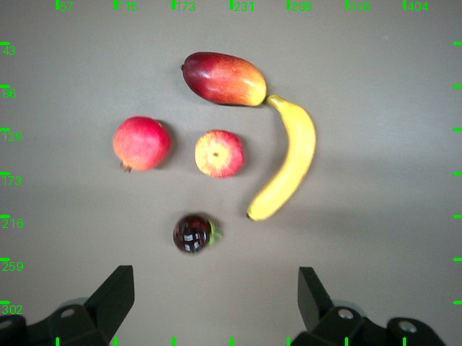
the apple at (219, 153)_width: 0.066 m
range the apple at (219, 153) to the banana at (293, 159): 0.107 m
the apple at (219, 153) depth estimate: 0.381 m
